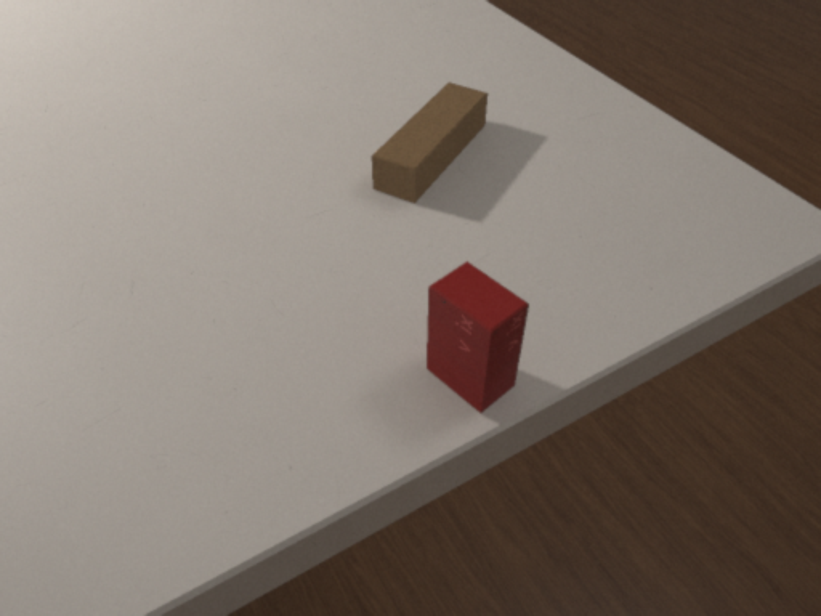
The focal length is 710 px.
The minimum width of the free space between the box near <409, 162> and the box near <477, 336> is 10.5 cm.
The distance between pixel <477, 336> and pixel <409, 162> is 14.6 cm.
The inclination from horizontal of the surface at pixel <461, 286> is 0 degrees.
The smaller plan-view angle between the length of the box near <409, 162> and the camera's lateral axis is 61 degrees.
